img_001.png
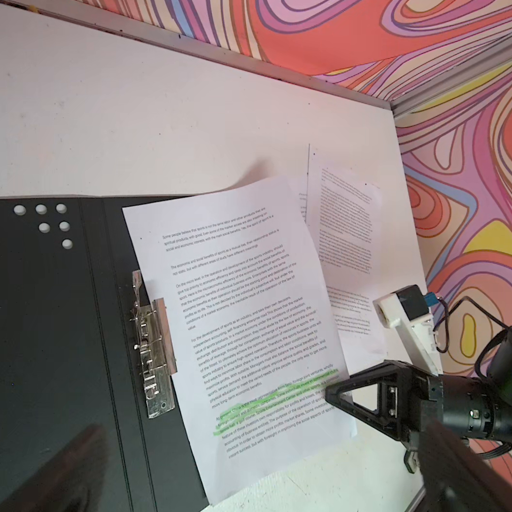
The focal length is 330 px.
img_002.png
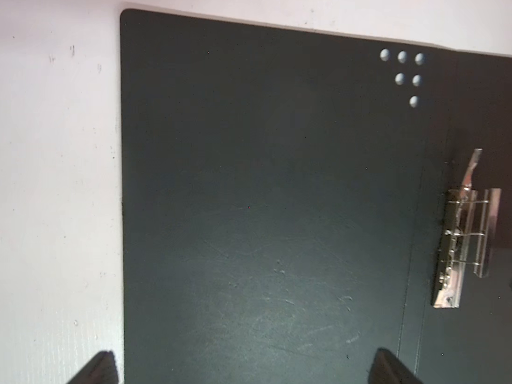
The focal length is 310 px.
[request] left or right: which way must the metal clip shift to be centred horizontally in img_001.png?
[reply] right
